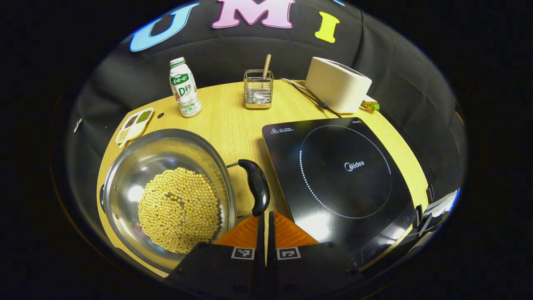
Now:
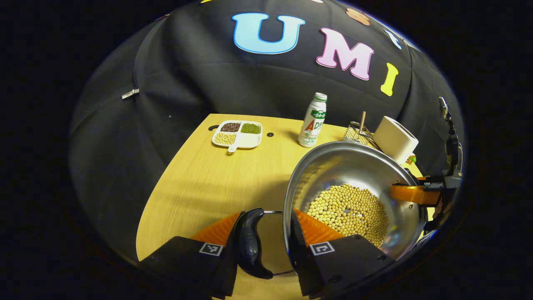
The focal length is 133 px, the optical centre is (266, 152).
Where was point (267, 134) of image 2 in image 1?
[158, 116]
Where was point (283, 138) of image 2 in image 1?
[171, 114]
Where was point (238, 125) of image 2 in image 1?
[136, 117]
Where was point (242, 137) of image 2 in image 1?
[133, 128]
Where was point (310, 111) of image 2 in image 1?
[170, 79]
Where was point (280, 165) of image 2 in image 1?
hidden
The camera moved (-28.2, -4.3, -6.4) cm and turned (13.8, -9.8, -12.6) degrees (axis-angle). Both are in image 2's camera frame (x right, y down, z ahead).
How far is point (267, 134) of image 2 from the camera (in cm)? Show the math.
In image 1: (158, 116)
Lens distortion: too large to triangulate
Depth by eye: about 47.9 cm
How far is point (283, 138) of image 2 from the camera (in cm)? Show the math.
In image 1: (171, 114)
Lens distortion: too large to triangulate
Depth by eye: about 47.1 cm
